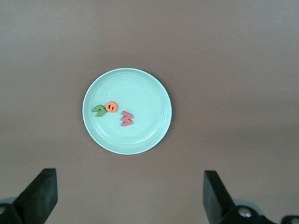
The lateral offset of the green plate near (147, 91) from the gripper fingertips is 1.2 centimeters to the right.
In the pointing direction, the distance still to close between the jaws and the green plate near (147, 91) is 40.5 centimeters.
